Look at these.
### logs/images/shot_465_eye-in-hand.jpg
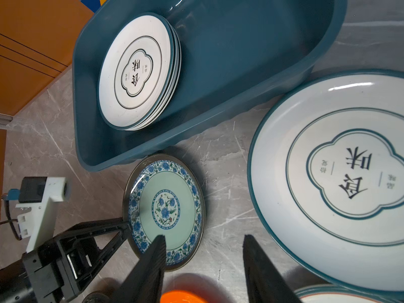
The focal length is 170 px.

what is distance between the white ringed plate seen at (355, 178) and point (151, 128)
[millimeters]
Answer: Around 269 millimetres.
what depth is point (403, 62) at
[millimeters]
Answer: Around 154 millimetres.
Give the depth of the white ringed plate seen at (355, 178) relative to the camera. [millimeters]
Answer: Around 158 millimetres.
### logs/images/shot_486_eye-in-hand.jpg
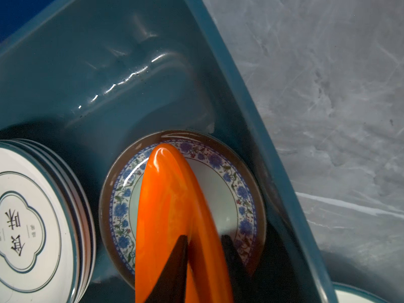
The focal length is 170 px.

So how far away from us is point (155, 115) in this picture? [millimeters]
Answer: Around 167 millimetres.
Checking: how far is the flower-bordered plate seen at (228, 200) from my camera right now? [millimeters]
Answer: Around 151 millimetres.
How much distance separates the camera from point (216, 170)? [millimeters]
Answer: Around 150 millimetres.
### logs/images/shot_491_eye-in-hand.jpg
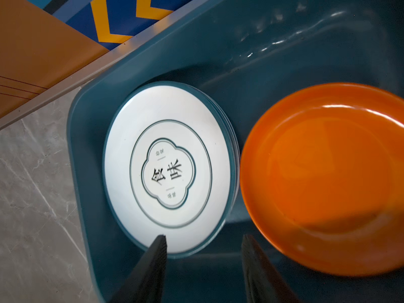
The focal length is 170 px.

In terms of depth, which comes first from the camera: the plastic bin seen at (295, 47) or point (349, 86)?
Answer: Point (349, 86).
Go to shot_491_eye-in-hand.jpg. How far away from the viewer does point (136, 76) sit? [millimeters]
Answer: Around 192 millimetres.
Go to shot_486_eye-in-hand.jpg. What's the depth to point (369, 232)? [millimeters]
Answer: Around 143 millimetres.
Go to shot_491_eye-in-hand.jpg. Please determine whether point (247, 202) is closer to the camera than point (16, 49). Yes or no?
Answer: Yes.
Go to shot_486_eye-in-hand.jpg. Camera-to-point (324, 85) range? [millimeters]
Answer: Around 142 millimetres.
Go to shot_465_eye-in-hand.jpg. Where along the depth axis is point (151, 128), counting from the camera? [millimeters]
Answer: Around 287 millimetres.
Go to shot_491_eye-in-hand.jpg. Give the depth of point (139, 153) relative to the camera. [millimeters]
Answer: Around 225 millimetres.
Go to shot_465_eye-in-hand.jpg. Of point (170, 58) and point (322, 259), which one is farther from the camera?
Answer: Point (170, 58).
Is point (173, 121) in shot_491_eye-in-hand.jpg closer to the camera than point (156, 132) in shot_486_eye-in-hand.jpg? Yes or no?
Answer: No.
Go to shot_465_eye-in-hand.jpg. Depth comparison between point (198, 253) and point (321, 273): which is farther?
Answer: Point (198, 253).
